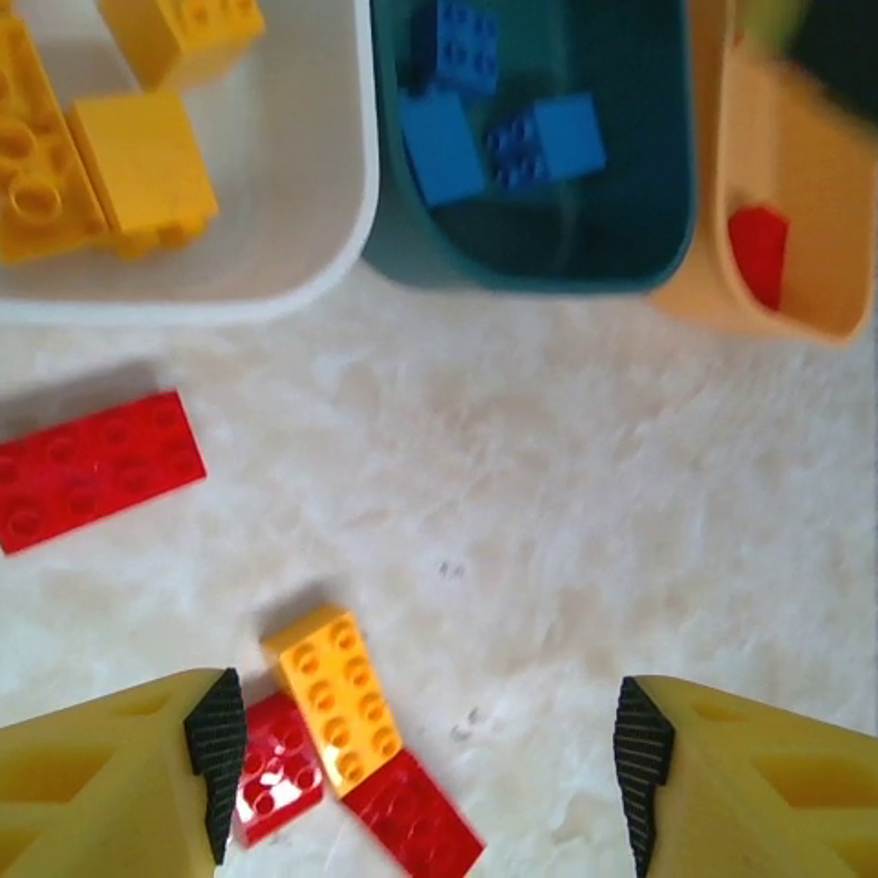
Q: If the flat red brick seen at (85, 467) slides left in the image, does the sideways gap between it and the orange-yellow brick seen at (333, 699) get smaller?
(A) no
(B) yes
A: A
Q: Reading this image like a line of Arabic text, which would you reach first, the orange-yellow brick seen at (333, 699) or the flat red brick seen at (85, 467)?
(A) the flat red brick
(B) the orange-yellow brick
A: B
